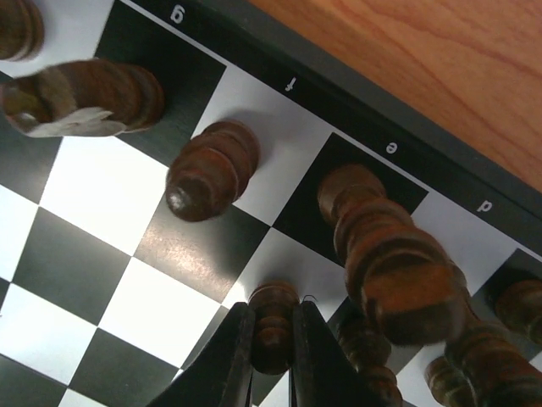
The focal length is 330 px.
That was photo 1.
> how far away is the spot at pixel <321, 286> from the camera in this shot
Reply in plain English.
As far as I can tell, the spot at pixel <321, 286> is 10.1cm from the camera.
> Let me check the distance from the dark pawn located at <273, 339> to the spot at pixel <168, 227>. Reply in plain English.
The Euclidean distance from the dark pawn located at <273, 339> to the spot at pixel <168, 227> measures 4.4cm.
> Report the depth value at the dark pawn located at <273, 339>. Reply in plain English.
As far as I can tell, the dark pawn located at <273, 339> is 7.9cm from the camera.
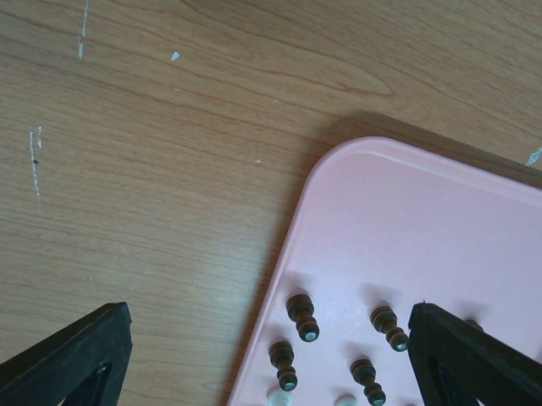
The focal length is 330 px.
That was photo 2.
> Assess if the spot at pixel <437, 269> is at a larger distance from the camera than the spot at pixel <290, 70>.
Yes
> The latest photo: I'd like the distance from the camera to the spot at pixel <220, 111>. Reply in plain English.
The distance between the lens and the spot at pixel <220, 111> is 16.0cm.
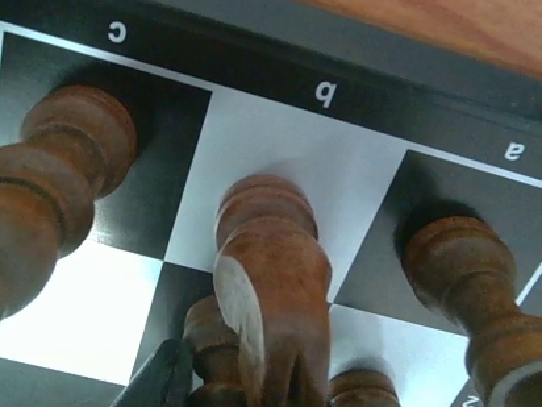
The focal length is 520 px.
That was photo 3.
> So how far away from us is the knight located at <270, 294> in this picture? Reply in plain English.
The camera is separated from the knight located at <270, 294> by 5.6cm.
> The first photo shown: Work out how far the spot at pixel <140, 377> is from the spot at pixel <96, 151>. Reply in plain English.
A string stretched from the spot at pixel <140, 377> to the spot at pixel <96, 151> would measure 8.1cm.
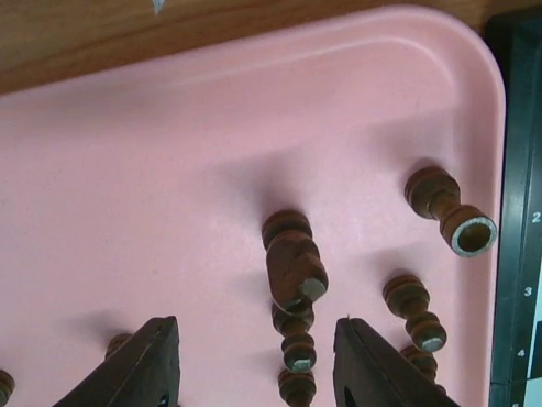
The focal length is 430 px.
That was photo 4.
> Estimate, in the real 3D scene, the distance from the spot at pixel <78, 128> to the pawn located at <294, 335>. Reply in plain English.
The spot at pixel <78, 128> and the pawn located at <294, 335> are 9.7cm apart.
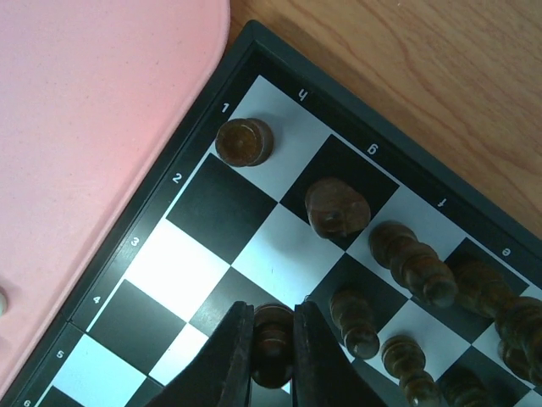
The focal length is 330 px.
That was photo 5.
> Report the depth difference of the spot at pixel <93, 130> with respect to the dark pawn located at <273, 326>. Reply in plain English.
Compared with the dark pawn located at <273, 326>, the spot at pixel <93, 130> is farther from the lens by 4.8cm.
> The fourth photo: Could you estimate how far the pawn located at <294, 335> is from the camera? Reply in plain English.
The image puts the pawn located at <294, 335> at a depth of 14.9cm.
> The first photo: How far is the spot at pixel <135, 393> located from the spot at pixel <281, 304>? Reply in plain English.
The estimated distance from the spot at pixel <281, 304> to the spot at pixel <135, 393> is 7.4cm.
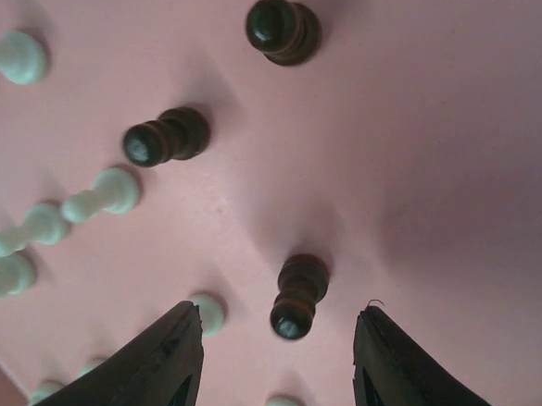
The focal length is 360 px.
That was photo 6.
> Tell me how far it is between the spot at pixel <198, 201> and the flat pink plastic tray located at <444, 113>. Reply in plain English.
The actual distance between the spot at pixel <198, 201> and the flat pink plastic tray located at <444, 113> is close to 7.6cm.
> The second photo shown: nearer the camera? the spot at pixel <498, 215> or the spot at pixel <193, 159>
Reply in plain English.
Of the two, the spot at pixel <498, 215> and the spot at pixel <193, 159>, the one nearest the camera is the spot at pixel <193, 159>.
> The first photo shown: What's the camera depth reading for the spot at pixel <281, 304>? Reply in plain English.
The range from the camera to the spot at pixel <281, 304> is 8.9cm.
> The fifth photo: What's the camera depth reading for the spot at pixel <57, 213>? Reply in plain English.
The camera sees the spot at pixel <57, 213> at a depth of 14.5cm.
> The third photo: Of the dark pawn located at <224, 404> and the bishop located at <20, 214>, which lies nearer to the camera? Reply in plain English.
Of the bishop located at <20, 214> and the dark pawn located at <224, 404>, the one nearer the lens is the bishop.
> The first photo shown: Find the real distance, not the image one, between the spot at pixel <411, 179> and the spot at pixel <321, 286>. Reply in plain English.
The actual distance between the spot at pixel <411, 179> and the spot at pixel <321, 286> is close to 4.1cm.
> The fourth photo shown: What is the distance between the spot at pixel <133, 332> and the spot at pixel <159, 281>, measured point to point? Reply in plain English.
The spot at pixel <159, 281> lies at a distance from the spot at pixel <133, 332> of about 2.6cm.
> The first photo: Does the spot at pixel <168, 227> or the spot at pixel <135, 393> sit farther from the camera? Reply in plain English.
Seen from the camera, of the spot at pixel <168, 227> and the spot at pixel <135, 393> the further one is the spot at pixel <135, 393>.
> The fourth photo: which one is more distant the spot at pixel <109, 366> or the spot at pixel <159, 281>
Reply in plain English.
Comparing the spot at pixel <159, 281> and the spot at pixel <109, 366>, the more distant object is the spot at pixel <159, 281>.
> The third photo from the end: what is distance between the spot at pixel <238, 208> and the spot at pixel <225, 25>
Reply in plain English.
The estimated distance from the spot at pixel <225, 25> to the spot at pixel <238, 208> is 5.7cm.
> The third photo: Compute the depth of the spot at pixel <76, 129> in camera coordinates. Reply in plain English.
The spot at pixel <76, 129> is at a depth of 6.6cm.
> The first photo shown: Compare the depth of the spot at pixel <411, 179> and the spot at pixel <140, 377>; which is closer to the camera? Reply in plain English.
Of the spot at pixel <140, 377> and the spot at pixel <411, 179>, the one nearer the lens is the spot at pixel <411, 179>.
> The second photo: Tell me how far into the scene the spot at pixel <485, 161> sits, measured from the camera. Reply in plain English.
The image puts the spot at pixel <485, 161> at a depth of 18.9cm.
